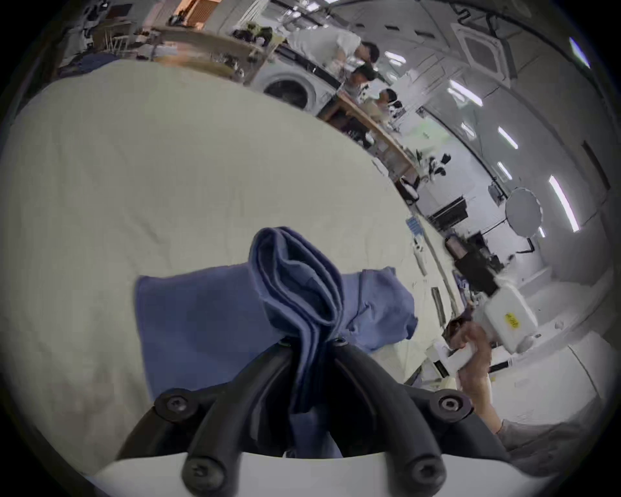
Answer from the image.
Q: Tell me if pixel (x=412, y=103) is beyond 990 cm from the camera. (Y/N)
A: N
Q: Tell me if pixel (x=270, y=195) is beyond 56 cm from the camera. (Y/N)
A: N
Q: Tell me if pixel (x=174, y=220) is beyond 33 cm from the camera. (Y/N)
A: N
